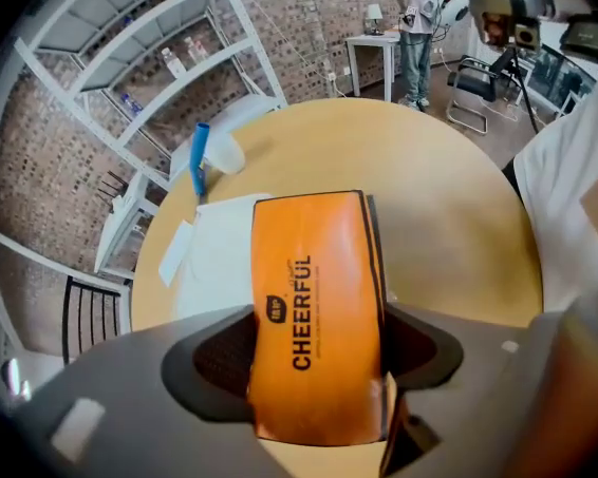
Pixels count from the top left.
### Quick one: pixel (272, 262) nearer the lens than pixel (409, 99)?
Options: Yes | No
Yes

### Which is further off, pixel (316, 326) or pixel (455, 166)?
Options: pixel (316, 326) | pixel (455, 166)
pixel (455, 166)

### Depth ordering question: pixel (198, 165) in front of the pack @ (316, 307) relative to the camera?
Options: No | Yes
No

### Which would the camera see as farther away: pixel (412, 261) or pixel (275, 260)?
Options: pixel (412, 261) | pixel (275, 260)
pixel (412, 261)

